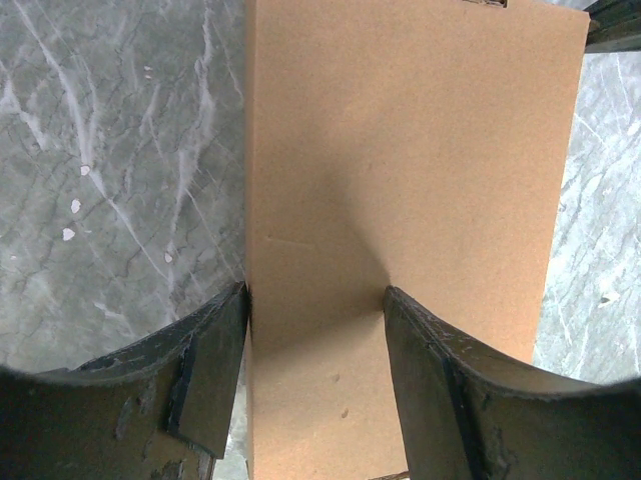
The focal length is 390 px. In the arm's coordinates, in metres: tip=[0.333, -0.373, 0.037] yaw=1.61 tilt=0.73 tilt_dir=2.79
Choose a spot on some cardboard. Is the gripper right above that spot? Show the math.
Cardboard: pixel (408, 120)
Spot straight below the gripper: (322, 292)
Offset right in the image ≈ 0.028 m
Offset up in the image ≈ 0.063 m
Image right, in the arm's axes = (cos(yaw), sin(yaw)) = (cos(1.61), sin(1.61)) = (-0.039, 0.999)
Image up, in the arm's axes = (-sin(yaw), cos(yaw)) = (-0.999, -0.039)
Move = offset right * image right + offset up * image up = 0.028 * (-0.039, 0.999) + 0.063 * (-0.999, -0.039) = (-0.064, 0.026) m
New position = tip + move = (0.333, -0.373) + (-0.064, 0.026) = (0.269, -0.347) m
Length of the move = sqrt((-0.064)^2 + 0.026^2) = 0.069 m
Lined up (within 0.02 m)? 0.069 >= 0.02, so no
